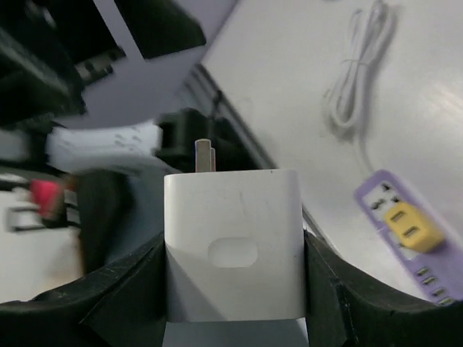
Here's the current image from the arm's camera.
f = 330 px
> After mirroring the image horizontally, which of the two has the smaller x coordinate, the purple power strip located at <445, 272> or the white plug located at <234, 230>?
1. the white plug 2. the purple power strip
2
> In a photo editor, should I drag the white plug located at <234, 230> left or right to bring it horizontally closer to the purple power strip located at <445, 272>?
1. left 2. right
2
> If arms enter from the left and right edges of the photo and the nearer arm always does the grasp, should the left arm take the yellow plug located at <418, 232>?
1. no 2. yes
1
